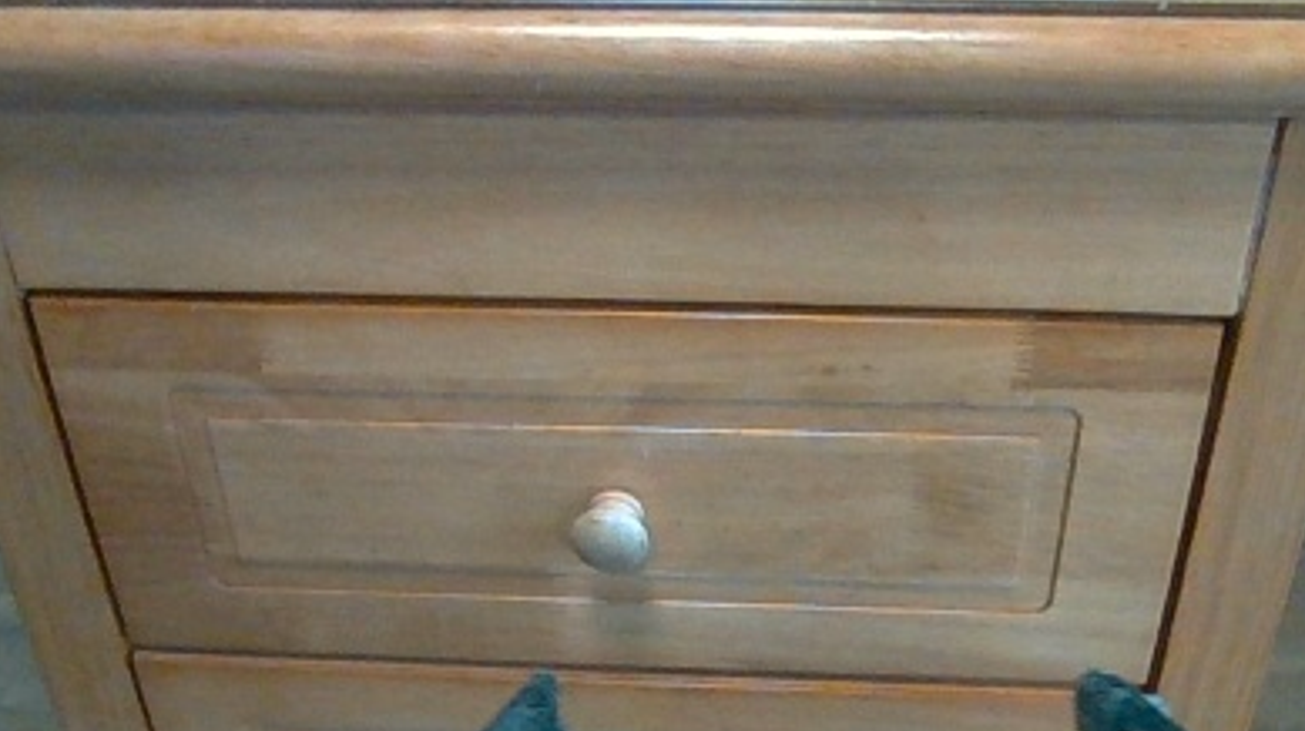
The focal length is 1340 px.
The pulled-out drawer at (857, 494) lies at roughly 42.9cm from the camera.
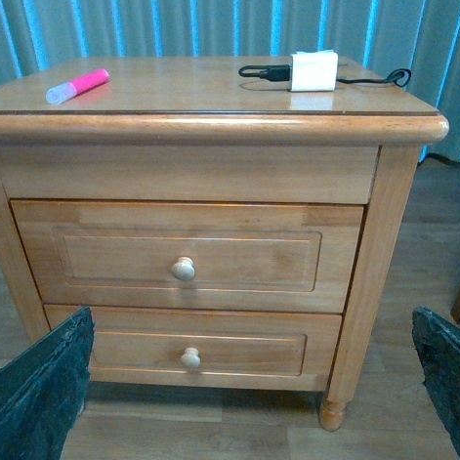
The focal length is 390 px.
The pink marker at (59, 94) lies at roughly 36.9cm from the camera.
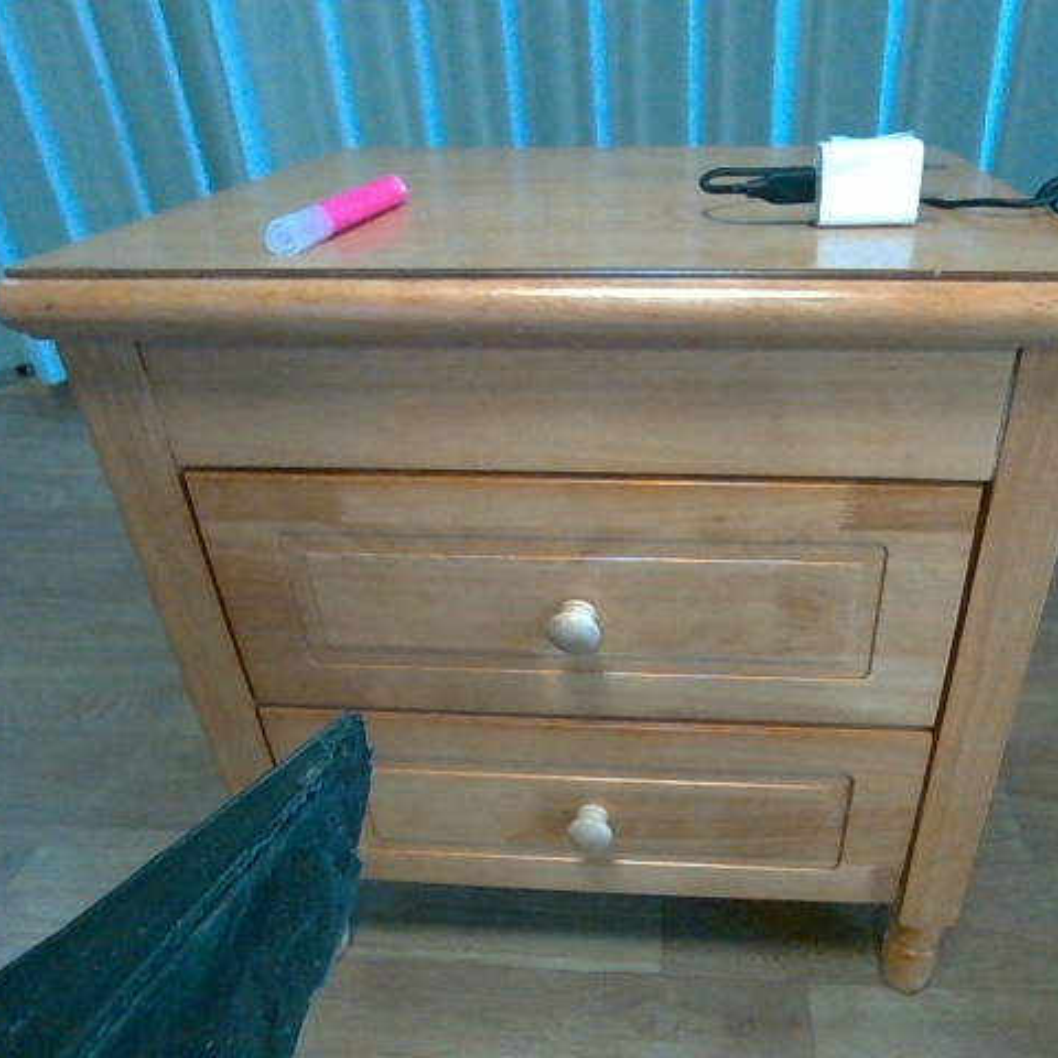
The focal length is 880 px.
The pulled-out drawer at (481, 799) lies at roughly 51.2cm from the camera.
